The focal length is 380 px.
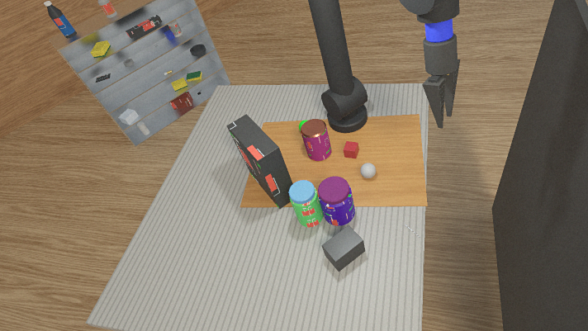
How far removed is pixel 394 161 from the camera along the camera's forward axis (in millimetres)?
1064

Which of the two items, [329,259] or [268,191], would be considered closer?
[329,259]

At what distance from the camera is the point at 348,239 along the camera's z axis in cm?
88.6

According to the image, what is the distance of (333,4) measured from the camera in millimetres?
906

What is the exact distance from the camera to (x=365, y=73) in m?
2.50

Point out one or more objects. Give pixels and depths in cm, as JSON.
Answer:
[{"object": "cube", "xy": [351, 149], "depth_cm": 108.1}, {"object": "box", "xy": [262, 159], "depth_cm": 90.0}, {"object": "jar", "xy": [305, 203], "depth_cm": 91.2}]

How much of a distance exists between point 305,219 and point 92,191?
6.120 ft

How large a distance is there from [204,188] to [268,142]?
1.119 feet

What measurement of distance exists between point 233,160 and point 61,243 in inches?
58.53

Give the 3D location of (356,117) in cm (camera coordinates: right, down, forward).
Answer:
(19.2, -14.7, 115.9)

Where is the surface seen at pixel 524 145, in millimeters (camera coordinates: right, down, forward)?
(744, -63, 1185)

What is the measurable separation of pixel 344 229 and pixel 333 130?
0.39 metres

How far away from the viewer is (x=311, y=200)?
2.999 ft

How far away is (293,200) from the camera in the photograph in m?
0.91

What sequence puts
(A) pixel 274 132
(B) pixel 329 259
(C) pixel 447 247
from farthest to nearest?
(C) pixel 447 247
(A) pixel 274 132
(B) pixel 329 259

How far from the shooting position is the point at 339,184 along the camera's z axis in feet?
3.01

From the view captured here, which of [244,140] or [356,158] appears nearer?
[244,140]

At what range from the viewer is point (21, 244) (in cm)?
221.7
